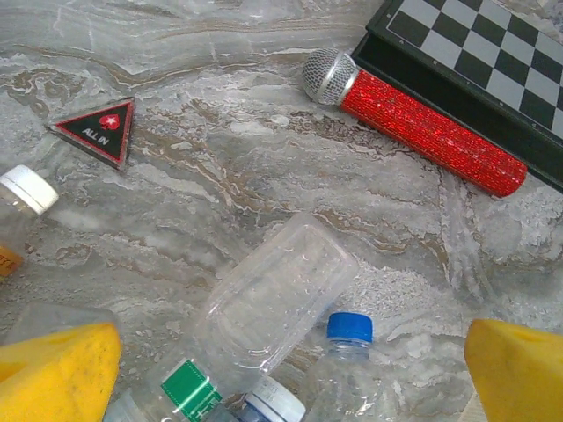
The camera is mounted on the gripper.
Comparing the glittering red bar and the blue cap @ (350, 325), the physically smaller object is the blue cap.
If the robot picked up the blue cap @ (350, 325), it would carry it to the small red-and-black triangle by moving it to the left in the frame.
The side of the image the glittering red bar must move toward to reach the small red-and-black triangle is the left.
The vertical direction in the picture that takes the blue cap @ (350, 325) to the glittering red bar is up.
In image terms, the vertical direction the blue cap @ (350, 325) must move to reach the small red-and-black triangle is up.
